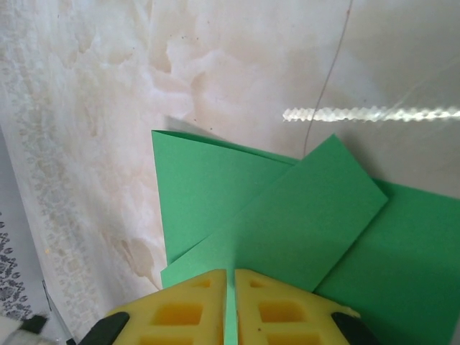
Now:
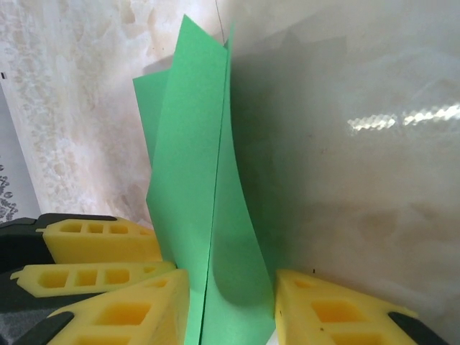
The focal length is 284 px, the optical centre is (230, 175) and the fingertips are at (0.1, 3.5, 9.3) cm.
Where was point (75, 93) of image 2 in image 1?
[70, 106]
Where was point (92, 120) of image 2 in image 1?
[93, 146]
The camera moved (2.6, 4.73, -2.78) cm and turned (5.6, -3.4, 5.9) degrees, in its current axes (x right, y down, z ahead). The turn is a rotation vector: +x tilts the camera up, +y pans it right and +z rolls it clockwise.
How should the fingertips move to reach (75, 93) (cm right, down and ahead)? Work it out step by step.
Same point in image 1: (70, 106)
Lens distortion: small
Without the rotation = (70, 106) rotated by (-5.6, 3.4, -5.9) degrees = (89, 151)
Parallax in y = 151 - 93 = 58 px
Pixels from centre = 151 - 175 = -24 px
Depth = (focal length * move down - pixels from centre * move ahead) / parallax = (284 * 4.73 - (-24) * (-2.78)) / 58 = (1343.32 - 66.72) / 58 = 1276.6 / 58 = 22.0 cm
Right of the camera: about -12.2 cm
Down from the camera: about -6.4 cm
From the fingertips = (right, down, depth) - fingertips = (-12.2, -6.4, 22.0) - (0.1, 3.5, 9.3) = (-12.3, -9.9, 12.7) cm
Would closing now pinch that exact spot? no
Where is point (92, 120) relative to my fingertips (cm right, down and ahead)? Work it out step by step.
Same point in image 1: (93, 146)
Lens distortion: small
Without the rotation = (93, 146) rotated by (-5.6, 3.4, -5.9) degrees = (113, 187)
Parallax in y = 187 - 120 = 67 px
Pixels from centre = 187 - 175 = 12 px
Depth = (focal length * move down - pixels from centre * move ahead) / parallax = (284 * 4.73 - 12 * (-2.78)) / 67 = (1343.32 - (-33.36)) / 67 = 1376.68 / 67 = 20.5 cm
Right of the camera = (x - centre x) * depth / focal length = (92 - 230) * 20.5 / 284 = -10.0 cm
Down from the camera = (y - centre y) * depth / focal length = (120 - 175) * 20.5 / 284 = -4.0 cm
From the fingertips = (right, down, depth) - fingertips = (-10.0, -4.0, 20.5) - (0.1, 3.5, 9.3) = (-10.1, -7.5, 11.2) cm
Would closing now pinch that exact spot? no
